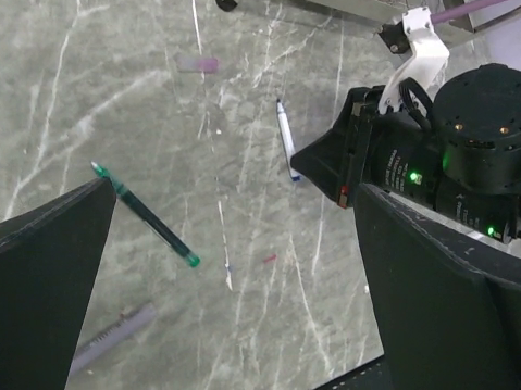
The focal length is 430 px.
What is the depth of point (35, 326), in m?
0.097
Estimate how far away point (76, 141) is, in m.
0.327
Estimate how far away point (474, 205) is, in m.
0.280
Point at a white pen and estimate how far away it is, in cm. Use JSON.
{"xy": [288, 146], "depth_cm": 44.4}
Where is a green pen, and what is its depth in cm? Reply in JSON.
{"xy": [126, 197], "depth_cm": 33.6}
